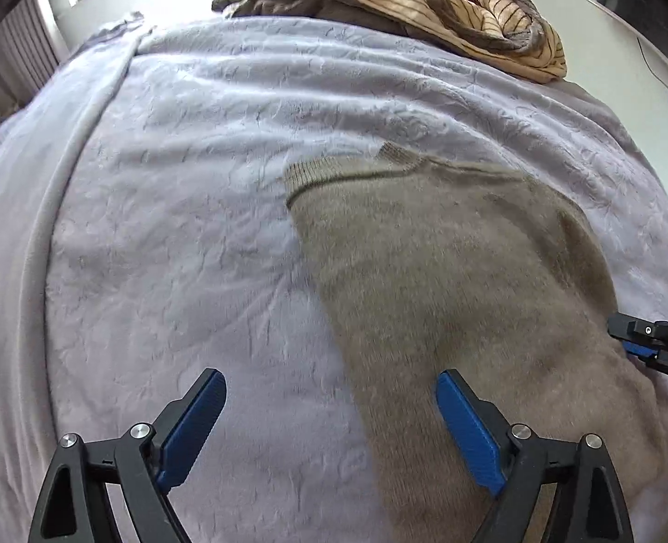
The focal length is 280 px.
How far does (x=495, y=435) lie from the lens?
6.4 cm

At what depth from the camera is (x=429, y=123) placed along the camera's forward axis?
0.220m

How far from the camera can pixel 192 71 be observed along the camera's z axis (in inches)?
10.48

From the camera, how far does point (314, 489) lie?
11.7cm

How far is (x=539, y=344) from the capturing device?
0.431 feet

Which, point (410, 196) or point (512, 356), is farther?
point (410, 196)

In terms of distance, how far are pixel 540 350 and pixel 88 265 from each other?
0.328 meters

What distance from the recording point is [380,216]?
0.170 meters

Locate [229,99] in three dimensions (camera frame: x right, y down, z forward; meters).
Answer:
(-0.099, -0.169, 0.230)

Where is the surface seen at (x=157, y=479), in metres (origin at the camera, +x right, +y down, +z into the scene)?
(-0.044, 0.051, 0.047)

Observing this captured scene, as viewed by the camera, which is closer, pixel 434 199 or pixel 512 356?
pixel 512 356

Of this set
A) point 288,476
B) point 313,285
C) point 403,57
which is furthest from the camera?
point 403,57

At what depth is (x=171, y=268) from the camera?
0.568 ft

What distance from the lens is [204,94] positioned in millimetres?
236

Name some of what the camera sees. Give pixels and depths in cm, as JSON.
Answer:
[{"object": "taupe knit sweater", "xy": [458, 273], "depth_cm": 14.9}, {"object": "lavender bedspread", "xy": [179, 218], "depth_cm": 18.5}]

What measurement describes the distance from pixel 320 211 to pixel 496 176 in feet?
0.476

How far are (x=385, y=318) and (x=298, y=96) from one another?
0.217 metres

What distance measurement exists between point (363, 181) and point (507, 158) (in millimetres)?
144
